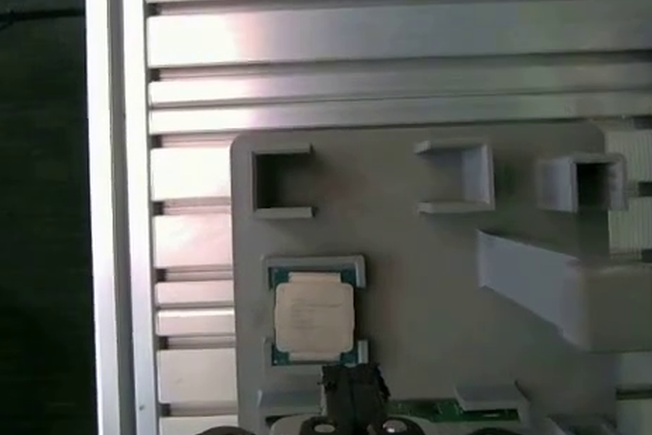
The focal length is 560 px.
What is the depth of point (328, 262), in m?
0.311
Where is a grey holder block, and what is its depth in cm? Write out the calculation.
Location: (602, 303)
Edges: (561, 334), (575, 256)
Apparent size = √((575 - 561)² + (334 - 256)²) = 79 px
Real size ≈ 2.8 cm
Distance = focal length · real size / apparent size = 560 · 2.8 / 79 = 19.8 cm
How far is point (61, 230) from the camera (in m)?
1.151
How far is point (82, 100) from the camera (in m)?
1.167
